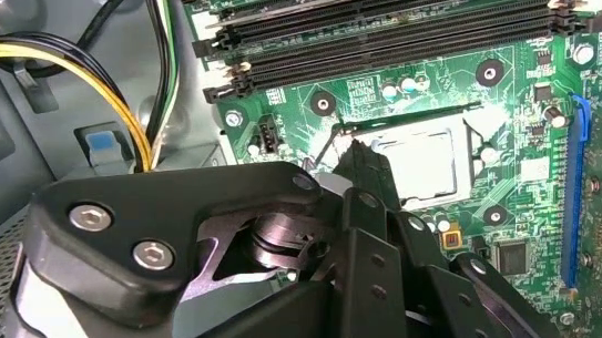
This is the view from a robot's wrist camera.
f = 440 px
Input: Let me know whether the chip at [509, 254] exceeds 32 mm in width.
Output: No
Input: Need depth of the motherboard at [470, 57] from the camera.
Output: The camera is 190 mm from the motherboard at [470, 57].
